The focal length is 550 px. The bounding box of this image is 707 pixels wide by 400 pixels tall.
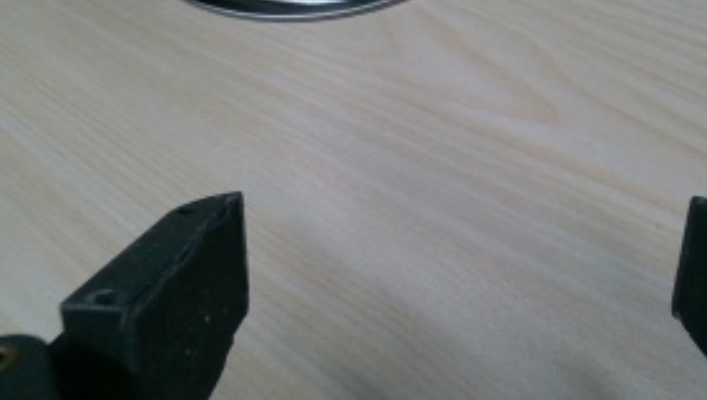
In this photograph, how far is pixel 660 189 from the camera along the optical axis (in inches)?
5.57

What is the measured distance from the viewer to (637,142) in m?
0.151

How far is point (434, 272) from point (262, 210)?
0.163 feet

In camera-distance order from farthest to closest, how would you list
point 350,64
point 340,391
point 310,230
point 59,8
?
point 59,8
point 350,64
point 310,230
point 340,391

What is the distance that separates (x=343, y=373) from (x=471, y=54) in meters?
0.110

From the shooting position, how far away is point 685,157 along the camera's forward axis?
0.146 metres

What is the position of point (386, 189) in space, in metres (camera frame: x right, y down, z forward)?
(0.009, -0.003, 0.151)

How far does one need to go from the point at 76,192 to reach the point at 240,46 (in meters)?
0.070

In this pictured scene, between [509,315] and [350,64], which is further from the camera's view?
[350,64]

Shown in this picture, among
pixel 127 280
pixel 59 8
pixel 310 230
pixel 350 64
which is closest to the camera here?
pixel 127 280

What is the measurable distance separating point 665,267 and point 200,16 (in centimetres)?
17.3

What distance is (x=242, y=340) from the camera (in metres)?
0.132

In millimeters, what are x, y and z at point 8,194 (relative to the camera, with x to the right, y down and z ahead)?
(-97, -2, 164)

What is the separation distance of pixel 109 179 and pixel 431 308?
0.099 metres

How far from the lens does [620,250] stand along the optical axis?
13.3 centimetres

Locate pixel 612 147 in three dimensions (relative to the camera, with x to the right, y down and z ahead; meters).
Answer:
(0.075, -0.015, 0.151)

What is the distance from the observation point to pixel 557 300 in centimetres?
12.8

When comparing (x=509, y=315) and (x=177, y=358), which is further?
(x=509, y=315)

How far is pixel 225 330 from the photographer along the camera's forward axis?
83 millimetres

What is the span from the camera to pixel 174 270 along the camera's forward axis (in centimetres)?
6.9

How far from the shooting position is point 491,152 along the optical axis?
0.506 ft

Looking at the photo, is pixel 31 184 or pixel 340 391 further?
pixel 31 184
